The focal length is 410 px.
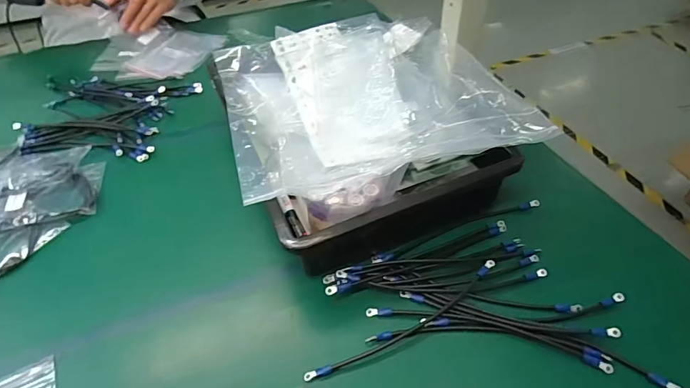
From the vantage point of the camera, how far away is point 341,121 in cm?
52.2

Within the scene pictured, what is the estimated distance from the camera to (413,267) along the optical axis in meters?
0.458

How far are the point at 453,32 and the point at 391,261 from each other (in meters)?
0.300

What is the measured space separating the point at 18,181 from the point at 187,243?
0.845ft

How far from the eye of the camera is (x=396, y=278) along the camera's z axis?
45.2 cm

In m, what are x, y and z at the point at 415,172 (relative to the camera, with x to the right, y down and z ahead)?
(0.084, -0.026, 0.491)

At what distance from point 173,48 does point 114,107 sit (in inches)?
8.45

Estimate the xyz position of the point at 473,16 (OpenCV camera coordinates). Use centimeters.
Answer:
(16.2, -22.3, 51.3)

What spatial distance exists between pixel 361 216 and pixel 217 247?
0.209 m

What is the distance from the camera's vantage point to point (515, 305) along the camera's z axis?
0.420 m

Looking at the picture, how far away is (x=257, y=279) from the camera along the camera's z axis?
0.481 m

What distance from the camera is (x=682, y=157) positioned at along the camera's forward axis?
5.539 feet

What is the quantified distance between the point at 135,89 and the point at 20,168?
0.793 ft

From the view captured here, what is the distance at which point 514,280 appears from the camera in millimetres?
441

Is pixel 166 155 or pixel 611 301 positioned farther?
pixel 166 155

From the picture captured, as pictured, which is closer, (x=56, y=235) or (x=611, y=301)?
(x=611, y=301)

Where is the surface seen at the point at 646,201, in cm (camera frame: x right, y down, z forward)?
(113.2, 2.7, 153.8)

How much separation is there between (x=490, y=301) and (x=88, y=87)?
78.2 cm

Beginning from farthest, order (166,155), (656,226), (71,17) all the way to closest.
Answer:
1. (656,226)
2. (71,17)
3. (166,155)

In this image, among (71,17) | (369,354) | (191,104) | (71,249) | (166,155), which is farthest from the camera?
(71,17)

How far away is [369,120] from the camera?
1.652 feet

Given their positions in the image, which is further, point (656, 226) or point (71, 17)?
point (656, 226)

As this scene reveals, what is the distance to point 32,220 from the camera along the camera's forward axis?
53.8 cm
